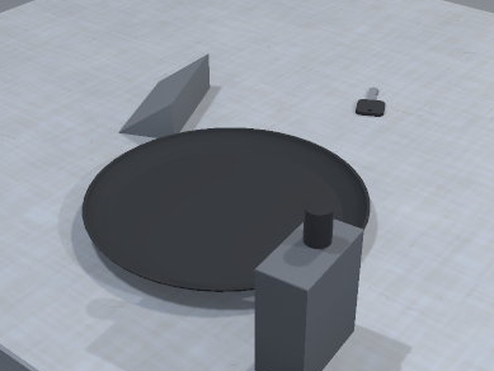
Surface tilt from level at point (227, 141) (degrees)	28
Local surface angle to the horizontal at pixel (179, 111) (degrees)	90
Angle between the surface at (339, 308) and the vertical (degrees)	0
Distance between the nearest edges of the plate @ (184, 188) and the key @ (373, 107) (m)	0.085
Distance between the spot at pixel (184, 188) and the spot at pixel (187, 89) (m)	0.118
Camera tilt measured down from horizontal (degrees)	33
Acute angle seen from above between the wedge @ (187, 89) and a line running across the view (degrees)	75
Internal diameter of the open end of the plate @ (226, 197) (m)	0.201
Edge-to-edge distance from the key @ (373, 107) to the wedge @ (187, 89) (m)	0.137
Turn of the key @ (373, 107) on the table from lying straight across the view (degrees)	78
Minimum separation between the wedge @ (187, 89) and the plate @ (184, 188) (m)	0.014
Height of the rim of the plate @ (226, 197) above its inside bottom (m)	0.011
